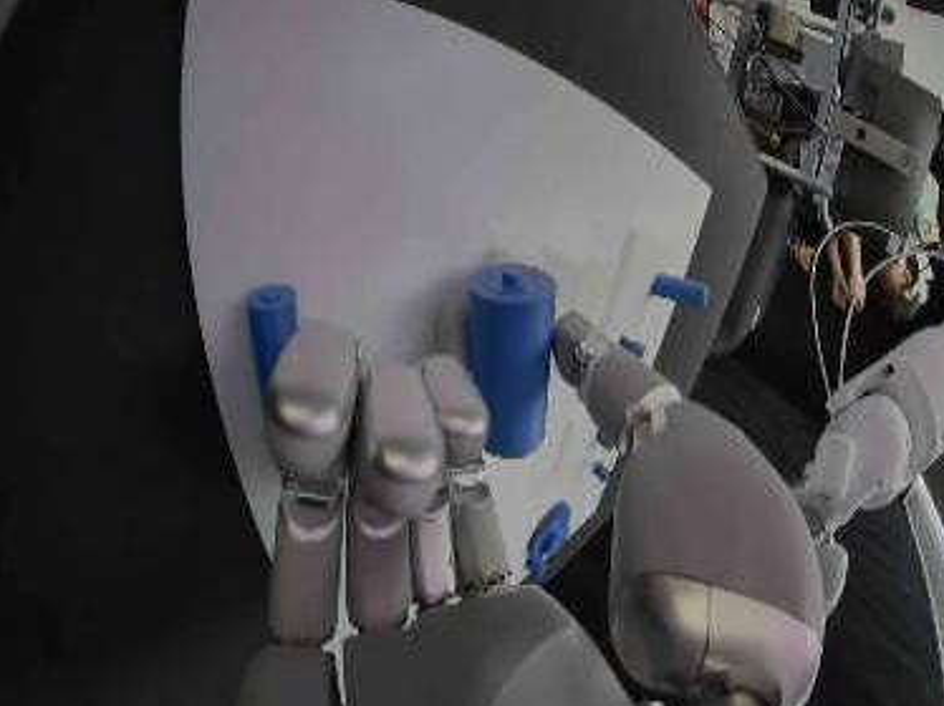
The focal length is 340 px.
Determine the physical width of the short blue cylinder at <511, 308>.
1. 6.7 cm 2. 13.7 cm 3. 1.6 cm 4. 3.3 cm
4
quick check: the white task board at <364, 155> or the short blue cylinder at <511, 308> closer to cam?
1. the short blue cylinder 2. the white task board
2
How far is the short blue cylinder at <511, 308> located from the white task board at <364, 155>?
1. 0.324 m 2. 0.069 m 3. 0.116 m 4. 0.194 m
2
